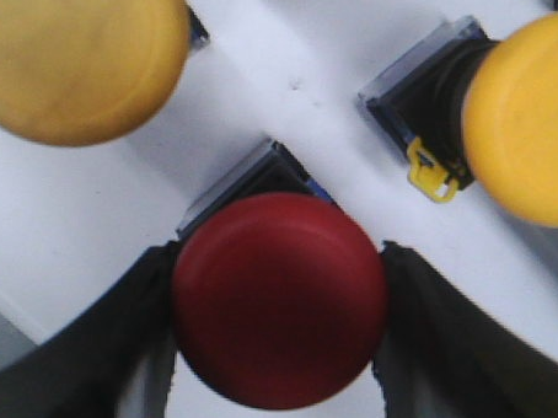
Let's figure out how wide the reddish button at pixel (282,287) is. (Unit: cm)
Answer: 3.8
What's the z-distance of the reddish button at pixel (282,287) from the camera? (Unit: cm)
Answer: 10.5
